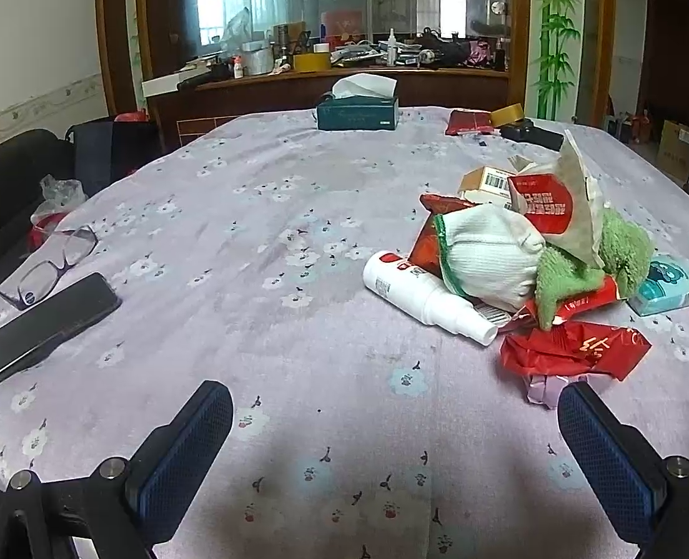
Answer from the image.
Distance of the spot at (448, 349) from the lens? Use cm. 22.5
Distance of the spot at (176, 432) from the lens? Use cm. 8.4
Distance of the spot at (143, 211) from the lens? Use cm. 45.0
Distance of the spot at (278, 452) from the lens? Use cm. 17.4
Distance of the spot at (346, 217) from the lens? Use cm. 38.3
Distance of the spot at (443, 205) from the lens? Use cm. 26.4
